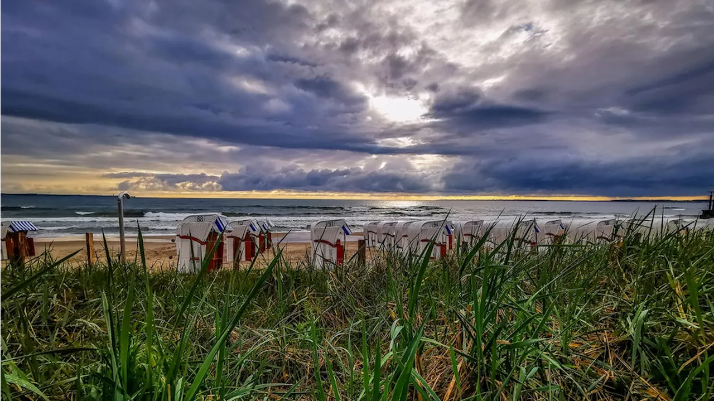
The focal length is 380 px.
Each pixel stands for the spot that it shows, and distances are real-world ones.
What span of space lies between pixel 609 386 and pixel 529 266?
0.73 meters

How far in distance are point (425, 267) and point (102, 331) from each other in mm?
1771

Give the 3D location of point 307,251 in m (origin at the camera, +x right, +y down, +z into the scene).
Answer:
(-0.59, 0.61, 4.53)

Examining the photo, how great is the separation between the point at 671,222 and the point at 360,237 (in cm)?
1854

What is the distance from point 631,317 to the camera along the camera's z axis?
6.63 feet

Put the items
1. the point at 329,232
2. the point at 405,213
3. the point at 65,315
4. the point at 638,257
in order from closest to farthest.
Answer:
the point at 65,315
the point at 638,257
the point at 329,232
the point at 405,213

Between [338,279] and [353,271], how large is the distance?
0.23 m

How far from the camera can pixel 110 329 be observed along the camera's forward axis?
4.37 ft

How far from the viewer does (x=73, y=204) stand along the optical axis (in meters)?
47.2

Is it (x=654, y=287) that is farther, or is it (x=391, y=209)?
(x=391, y=209)

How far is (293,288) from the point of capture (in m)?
3.22

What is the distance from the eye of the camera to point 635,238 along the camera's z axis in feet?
9.91

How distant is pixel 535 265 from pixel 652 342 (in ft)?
2.06

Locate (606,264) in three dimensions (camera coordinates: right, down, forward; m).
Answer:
(1.84, 0.47, 2.81)

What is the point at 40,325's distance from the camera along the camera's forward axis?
2020 millimetres

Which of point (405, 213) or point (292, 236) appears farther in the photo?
point (405, 213)

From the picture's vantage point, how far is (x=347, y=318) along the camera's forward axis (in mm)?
2760

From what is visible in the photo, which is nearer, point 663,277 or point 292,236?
point 663,277

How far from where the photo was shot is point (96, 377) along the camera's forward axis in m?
1.46

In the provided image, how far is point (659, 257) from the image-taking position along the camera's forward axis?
8.44 ft

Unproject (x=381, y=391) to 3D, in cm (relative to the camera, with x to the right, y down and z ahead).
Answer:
(11, 85, 170)

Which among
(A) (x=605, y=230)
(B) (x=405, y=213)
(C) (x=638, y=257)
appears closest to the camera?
(C) (x=638, y=257)

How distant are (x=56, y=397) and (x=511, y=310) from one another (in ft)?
6.81
